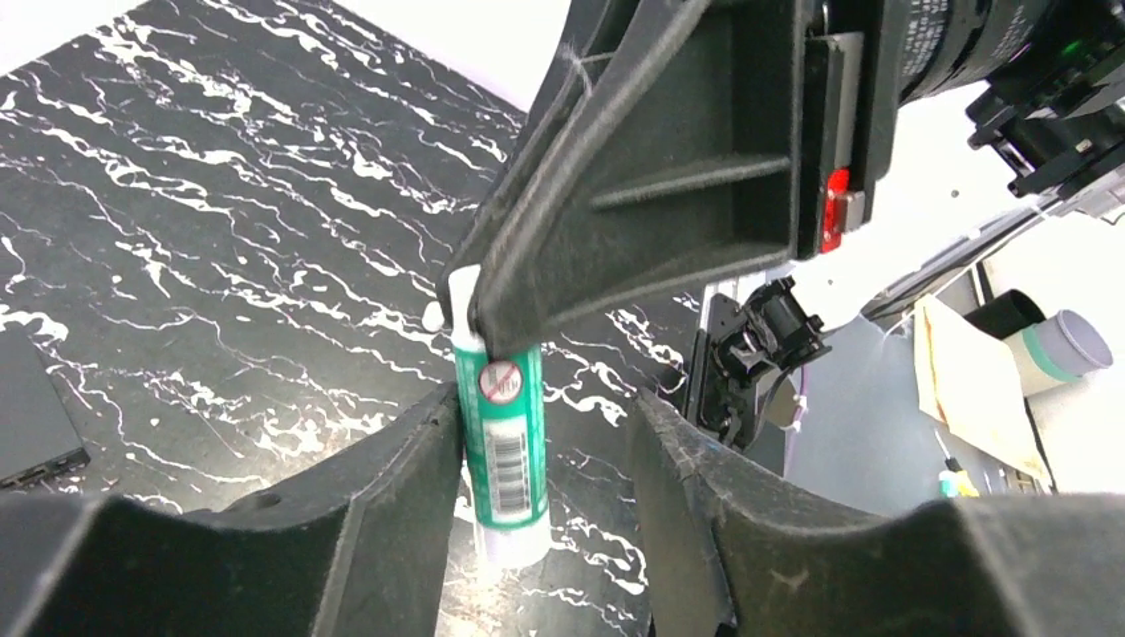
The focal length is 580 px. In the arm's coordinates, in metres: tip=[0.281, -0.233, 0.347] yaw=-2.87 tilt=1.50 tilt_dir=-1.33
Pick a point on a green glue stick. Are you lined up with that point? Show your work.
Green glue stick: pixel (504, 445)
Going straight down, the gripper lands at: (352, 602)
Error right in the image: about -0.012 m (measured in the arm's xy plane; from this camera angle, the point appears right of the landing spot)
Error up in the image: about -0.020 m (measured in the arm's xy plane; from this camera angle, the point appears above the landing spot)
Image right, in the arm's axes = (cos(yaw), sin(yaw)) = (cos(-2.87), sin(-2.87)) = (-0.963, -0.268)
Image up, in the arm's axes = (-sin(yaw), cos(yaw)) = (0.268, -0.963)
Move = error right * image right + error up * image up = -0.012 * (-0.963, -0.268) + (-0.020) * (0.268, -0.963) = (0.006, 0.022) m
Target = tip + move = (0.281, -0.233) + (0.006, 0.022) = (0.287, -0.211) m
Length of the move = sqrt(0.006^2 + 0.022^2) = 0.023 m
Lined up (within 0.02 m)? 0.023 >= 0.02, so no
